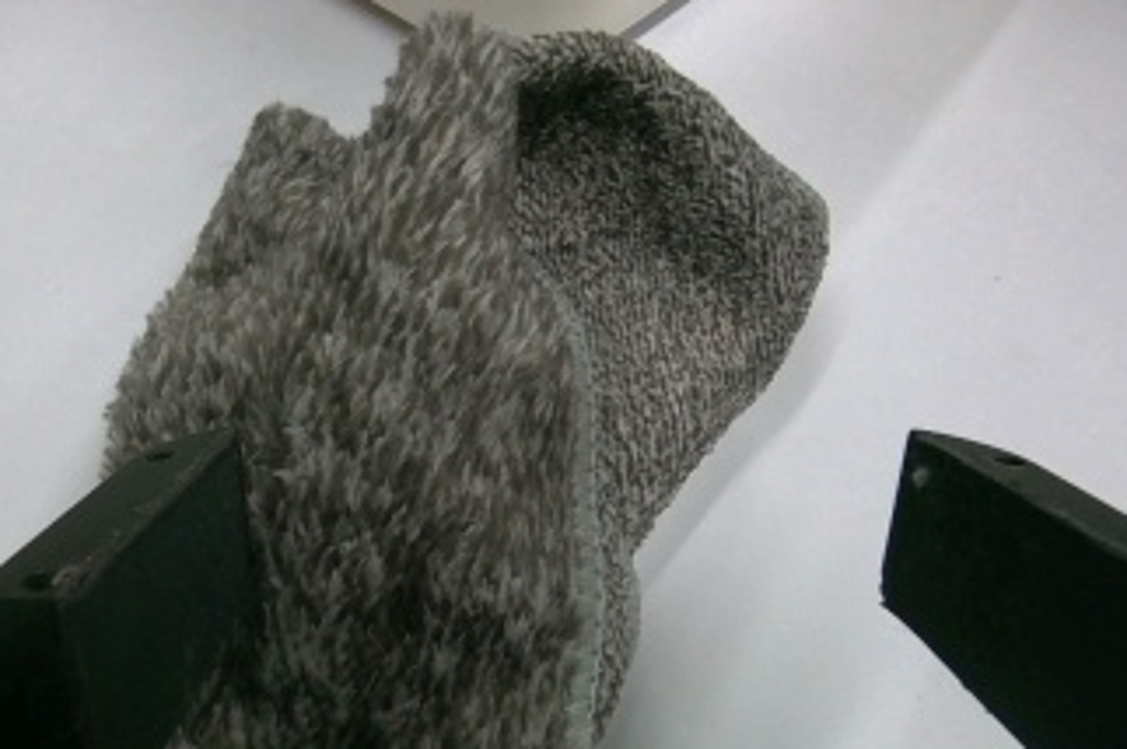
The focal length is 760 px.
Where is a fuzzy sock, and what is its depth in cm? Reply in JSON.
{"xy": [460, 428], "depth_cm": 10.9}
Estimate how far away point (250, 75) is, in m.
0.228
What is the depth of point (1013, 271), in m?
0.215
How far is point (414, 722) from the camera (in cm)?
10.1
